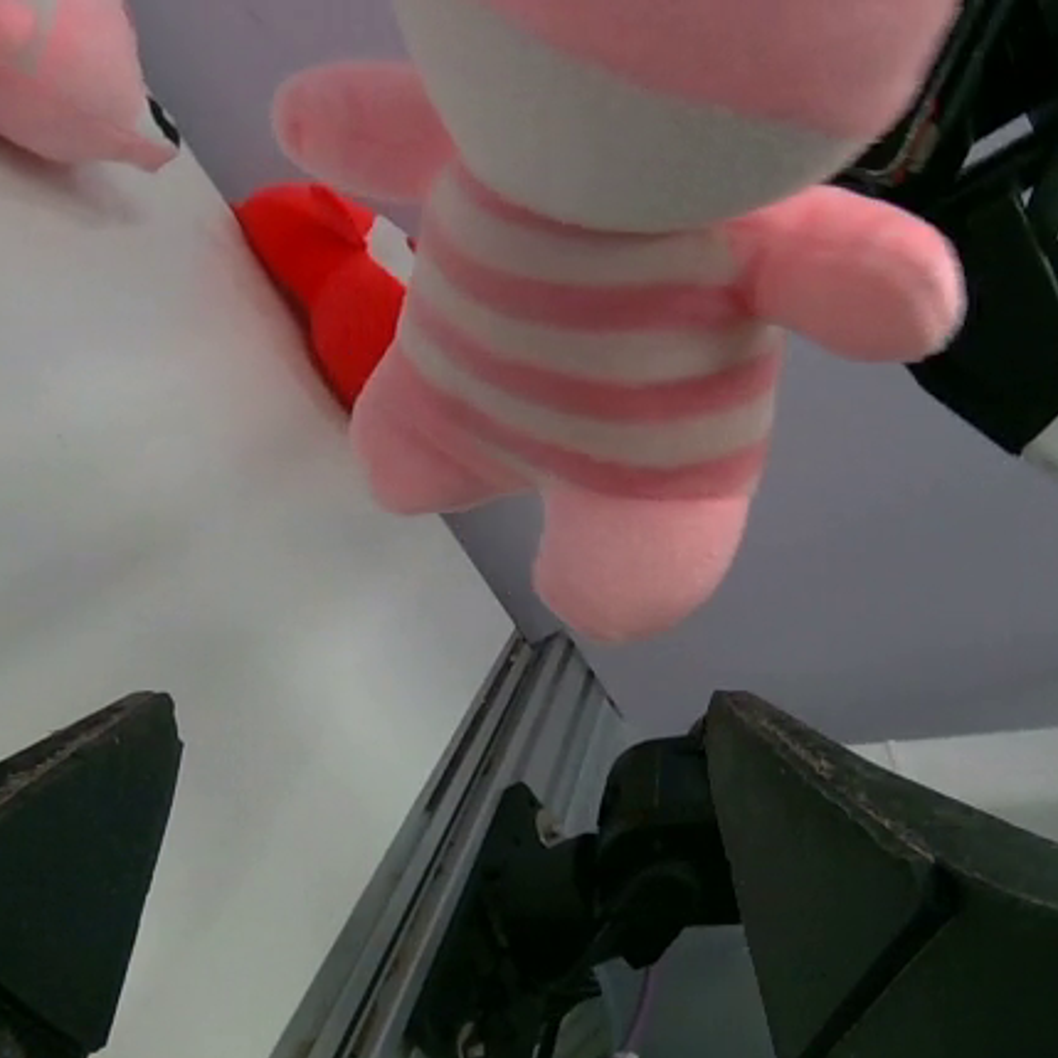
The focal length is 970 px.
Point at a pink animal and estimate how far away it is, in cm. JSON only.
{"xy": [610, 161], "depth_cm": 14.4}
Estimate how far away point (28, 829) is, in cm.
10.2
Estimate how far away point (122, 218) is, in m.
0.531
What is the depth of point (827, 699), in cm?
72.7
